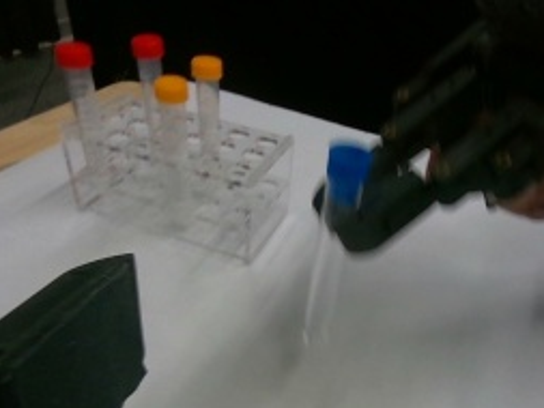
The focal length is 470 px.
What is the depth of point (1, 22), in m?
2.04
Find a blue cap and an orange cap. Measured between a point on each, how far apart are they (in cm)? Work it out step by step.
Blue cap: at (349, 155), depth ≈ 17.7 cm
Orange cap: at (205, 63), depth ≈ 33.2 cm
Difference across the image ≈ 13.5 cm
Depth difference = 33.2 − 17.7 = 15.5 cm
Distance = √(difference across the image² + depth difference²) = √(13.5² + 15.5²) = 20.6 cm
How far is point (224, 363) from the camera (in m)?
0.28
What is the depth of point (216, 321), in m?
0.31
